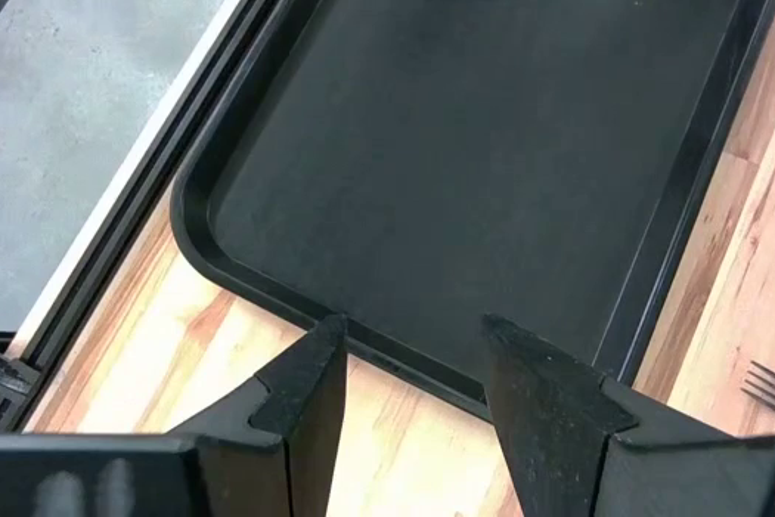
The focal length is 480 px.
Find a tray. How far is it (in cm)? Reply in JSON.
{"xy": [452, 155], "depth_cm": 37.6}
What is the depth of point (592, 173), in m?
0.367
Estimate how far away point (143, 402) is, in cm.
35.2
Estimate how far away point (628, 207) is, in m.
0.360
